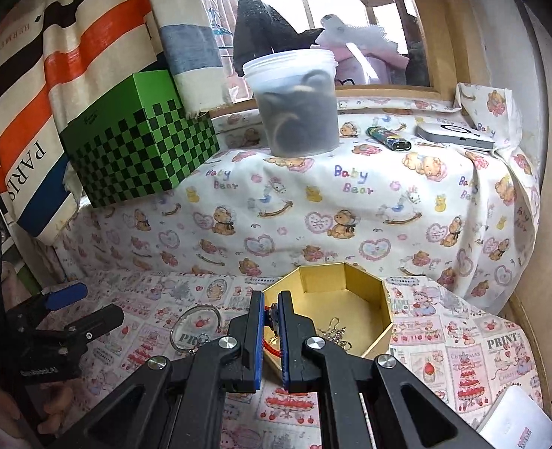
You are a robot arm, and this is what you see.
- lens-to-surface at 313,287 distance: 24.9 cm
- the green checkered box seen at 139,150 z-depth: 20.0 cm
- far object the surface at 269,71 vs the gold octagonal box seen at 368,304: the gold octagonal box seen at 368,304
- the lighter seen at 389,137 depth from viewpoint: 20.5 cm
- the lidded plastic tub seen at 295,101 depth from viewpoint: 19.0 cm
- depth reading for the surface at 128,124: 18.3 cm
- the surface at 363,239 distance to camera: 23.6 cm
